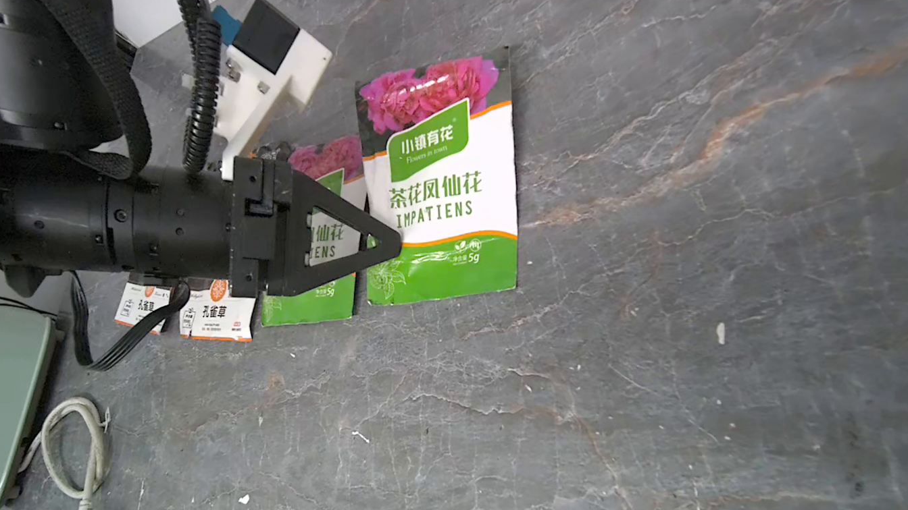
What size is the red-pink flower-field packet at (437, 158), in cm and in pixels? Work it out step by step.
Actual size: about 14.3 cm
Opposite edges: (432, 65), (446, 297)
Apparent size = sqrt((446 - 432)^2 + (297 - 65)^2) = 232 px
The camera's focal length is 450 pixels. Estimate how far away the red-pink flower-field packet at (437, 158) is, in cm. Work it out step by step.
Distance = focal length * actual size / apparent size = 450 * 14.3 / 232 = 27.7 cm
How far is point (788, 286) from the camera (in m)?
0.190
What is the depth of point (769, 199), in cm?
20.0
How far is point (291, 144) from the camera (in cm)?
41.3
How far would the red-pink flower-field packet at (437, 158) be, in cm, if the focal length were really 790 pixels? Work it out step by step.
Distance = focal length * actual size / apparent size = 790 * 14.3 / 232 = 48.7 cm
